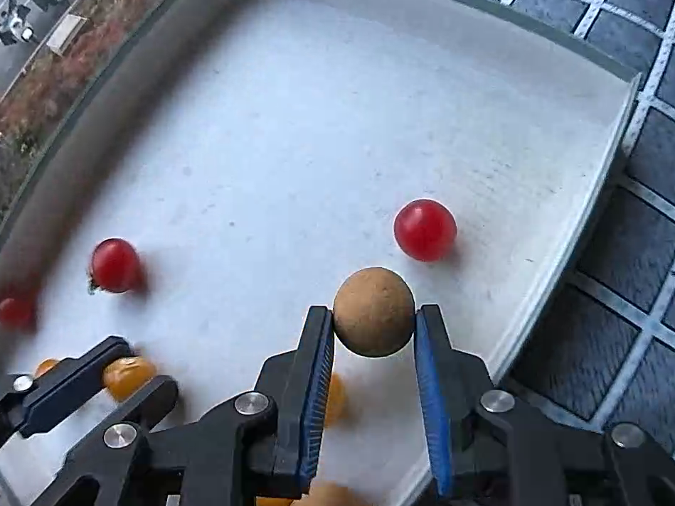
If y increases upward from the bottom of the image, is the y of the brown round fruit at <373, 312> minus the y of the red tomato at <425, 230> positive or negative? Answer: negative
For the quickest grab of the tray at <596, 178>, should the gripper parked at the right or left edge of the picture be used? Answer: right
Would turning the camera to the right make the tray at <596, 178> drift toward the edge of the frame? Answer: no
